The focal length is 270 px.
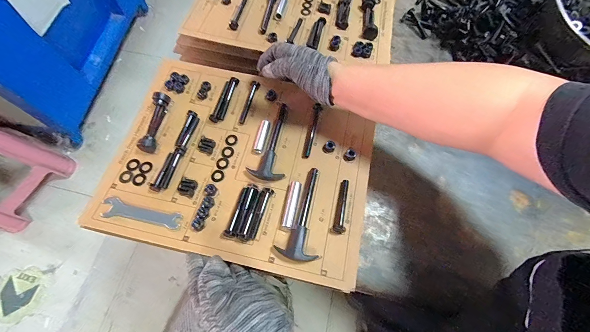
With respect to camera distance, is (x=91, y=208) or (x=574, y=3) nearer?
(x=91, y=208)

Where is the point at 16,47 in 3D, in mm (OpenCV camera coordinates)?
(-1014, -431, 980)

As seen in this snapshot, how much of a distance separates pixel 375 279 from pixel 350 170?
0.522 ft

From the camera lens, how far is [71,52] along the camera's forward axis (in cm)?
116.7

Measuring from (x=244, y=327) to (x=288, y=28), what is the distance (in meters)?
0.476

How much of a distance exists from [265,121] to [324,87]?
107 millimetres

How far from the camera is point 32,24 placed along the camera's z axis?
101.4cm

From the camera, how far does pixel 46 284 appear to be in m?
1.052

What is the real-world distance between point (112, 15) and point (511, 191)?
69.73 inches

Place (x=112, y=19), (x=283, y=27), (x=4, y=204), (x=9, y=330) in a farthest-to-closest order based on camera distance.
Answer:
(x=112, y=19)
(x=4, y=204)
(x=9, y=330)
(x=283, y=27)

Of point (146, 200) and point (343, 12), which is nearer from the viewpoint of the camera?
point (146, 200)

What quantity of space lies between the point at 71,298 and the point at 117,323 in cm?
20.9

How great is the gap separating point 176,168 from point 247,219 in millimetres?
139

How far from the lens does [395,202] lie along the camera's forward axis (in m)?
0.435

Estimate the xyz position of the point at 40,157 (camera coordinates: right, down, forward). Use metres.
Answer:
(-1.038, -0.035, 1.101)

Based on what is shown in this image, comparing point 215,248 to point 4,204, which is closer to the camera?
point 215,248

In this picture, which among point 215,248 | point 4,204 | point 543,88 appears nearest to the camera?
point 543,88

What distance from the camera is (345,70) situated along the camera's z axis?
1.165ft

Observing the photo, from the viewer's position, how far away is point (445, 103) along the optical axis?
12.33 inches

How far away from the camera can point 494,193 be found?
445 mm

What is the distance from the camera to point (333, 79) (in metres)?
0.363

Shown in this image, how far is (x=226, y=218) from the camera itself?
37.3cm

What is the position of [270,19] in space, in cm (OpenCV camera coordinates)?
(-4.6, -27.2, 50.3)
